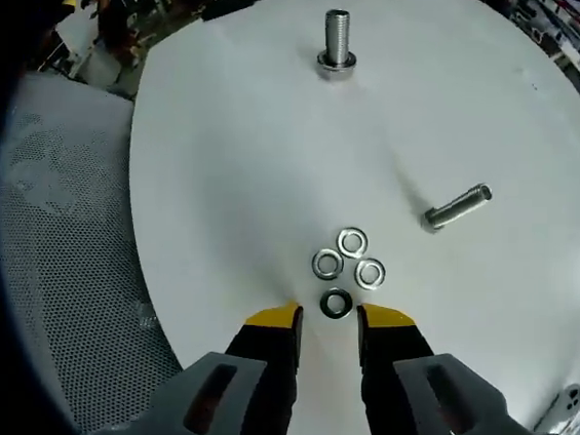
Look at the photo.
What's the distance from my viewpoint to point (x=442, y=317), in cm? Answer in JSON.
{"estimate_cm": 10.4}
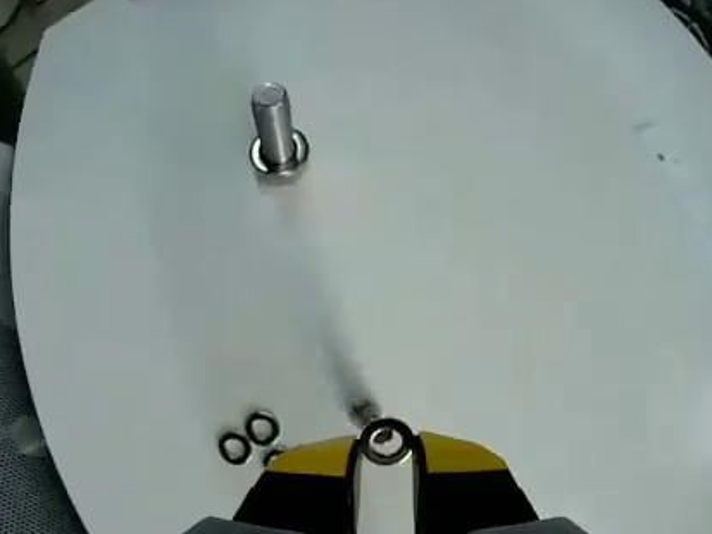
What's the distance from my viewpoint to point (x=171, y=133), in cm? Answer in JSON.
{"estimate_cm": 21.9}
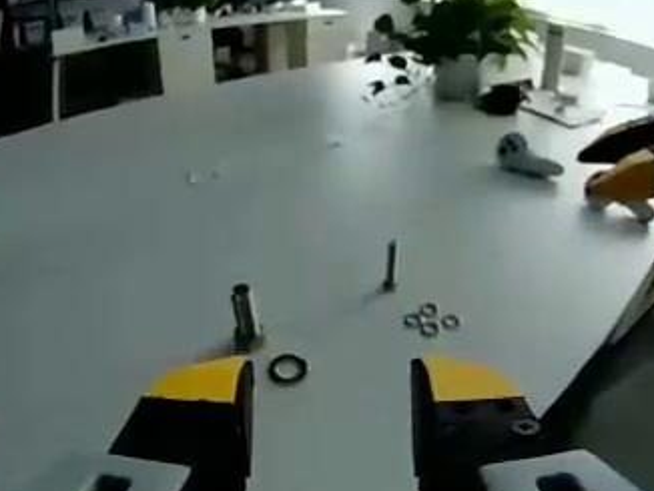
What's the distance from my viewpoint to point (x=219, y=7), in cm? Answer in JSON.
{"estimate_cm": 327.5}
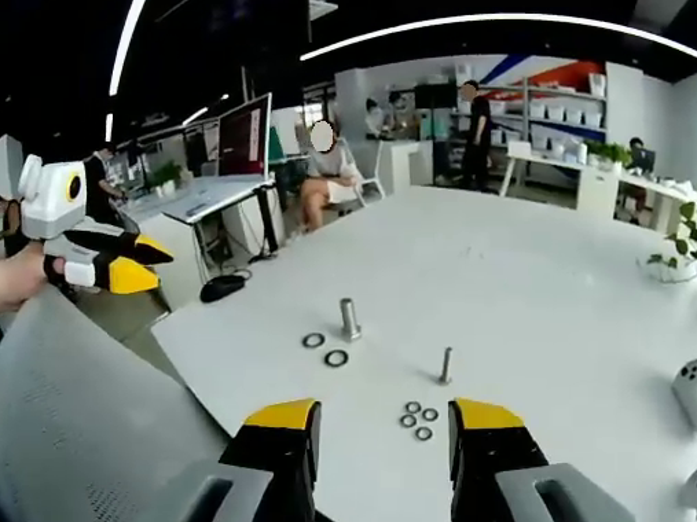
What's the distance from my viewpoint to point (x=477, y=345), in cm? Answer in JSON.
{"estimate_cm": 36.5}
